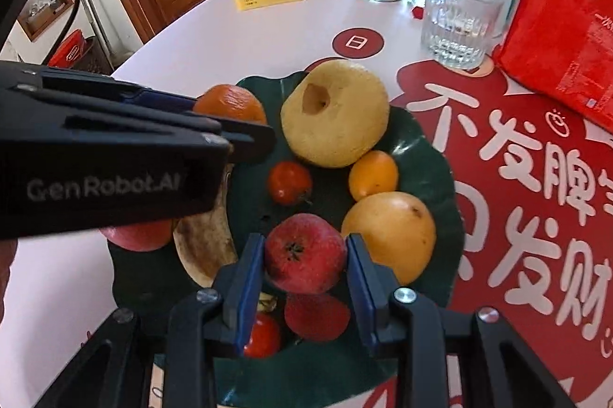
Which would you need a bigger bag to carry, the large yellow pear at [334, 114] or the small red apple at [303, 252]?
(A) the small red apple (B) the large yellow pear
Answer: (B) the large yellow pear
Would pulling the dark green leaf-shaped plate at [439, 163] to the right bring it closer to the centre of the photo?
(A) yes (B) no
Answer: (B) no
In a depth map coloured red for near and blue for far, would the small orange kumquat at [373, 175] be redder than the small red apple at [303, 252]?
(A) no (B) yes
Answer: (A) no
